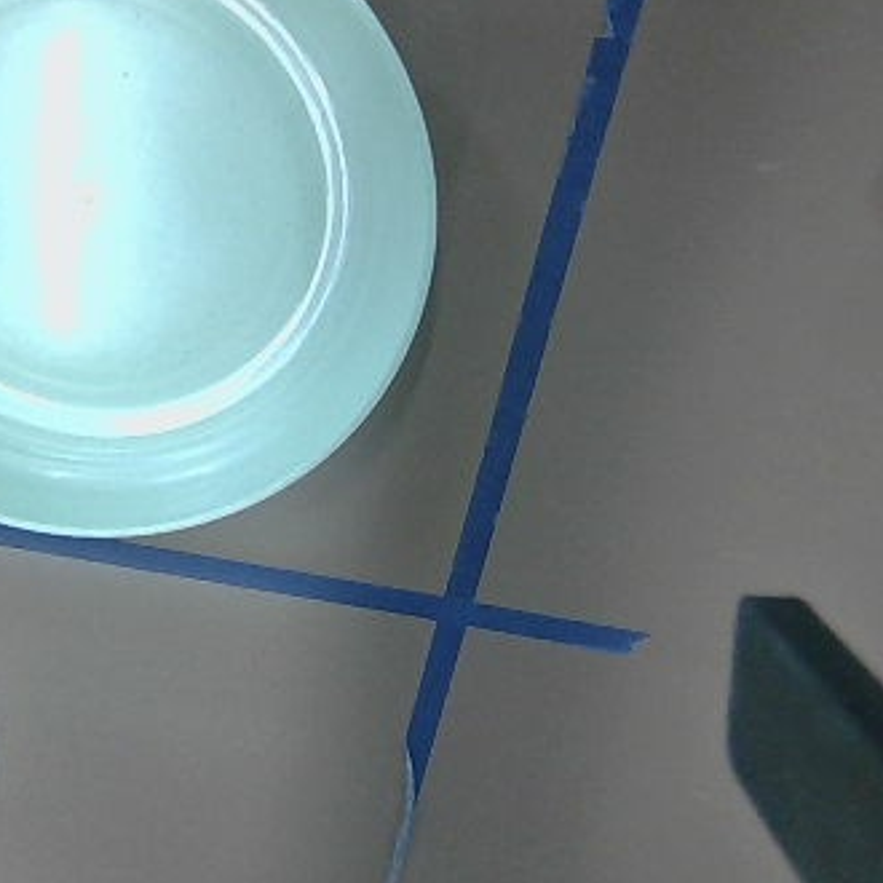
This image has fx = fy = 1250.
Checking alignment with the plate at column 73, row 167: does the arm go left or right?
Answer:
Left
How far should I advance the hand so its fingertips are level with the plate at column 73, row 167 (millimetres)?
Answer:
209 millimeters
